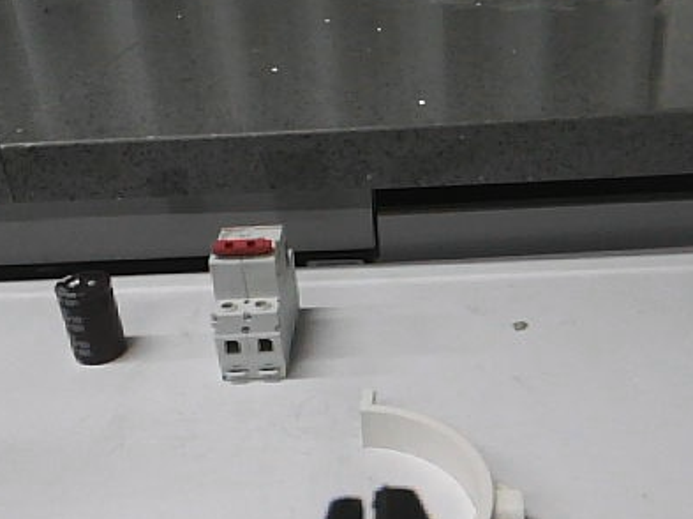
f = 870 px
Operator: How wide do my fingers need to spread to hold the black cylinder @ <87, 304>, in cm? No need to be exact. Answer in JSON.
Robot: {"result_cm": 3}
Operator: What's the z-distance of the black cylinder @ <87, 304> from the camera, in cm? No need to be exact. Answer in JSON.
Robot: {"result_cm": 47}
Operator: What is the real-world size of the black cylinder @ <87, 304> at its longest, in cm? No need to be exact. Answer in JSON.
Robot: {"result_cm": 5}
